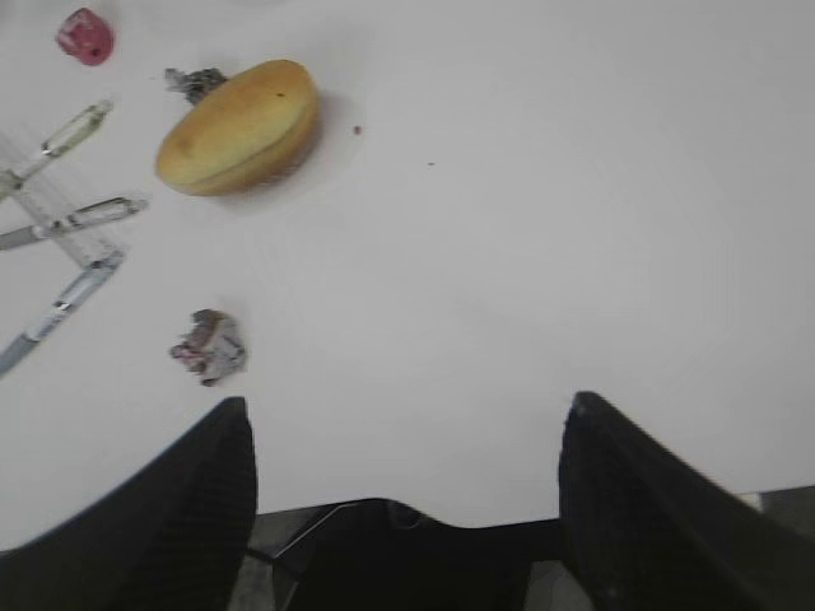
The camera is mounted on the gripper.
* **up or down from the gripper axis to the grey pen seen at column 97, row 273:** down
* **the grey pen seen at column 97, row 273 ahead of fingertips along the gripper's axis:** 32.0 centimetres
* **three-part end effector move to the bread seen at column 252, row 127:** 8.5 centimetres left / 0.1 centimetres up / 28.5 centimetres forward
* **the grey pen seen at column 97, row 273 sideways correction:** 21.4 centimetres left
